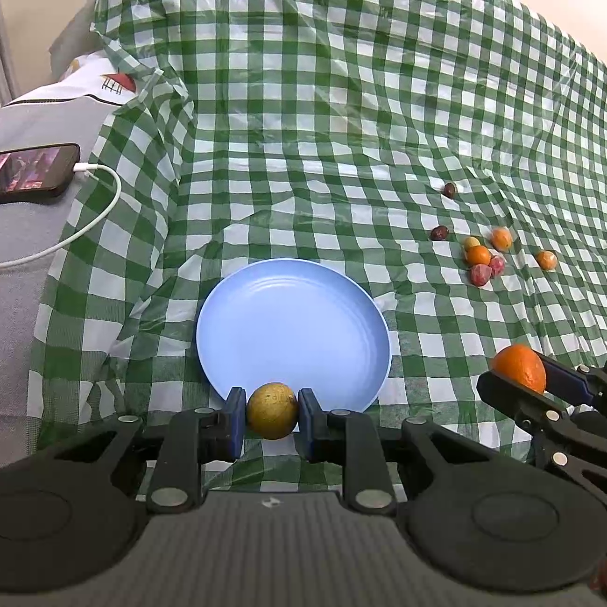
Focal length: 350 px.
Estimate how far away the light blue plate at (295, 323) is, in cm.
36.1
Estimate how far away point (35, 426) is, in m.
0.17
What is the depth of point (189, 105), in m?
0.51
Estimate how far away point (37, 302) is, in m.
0.21
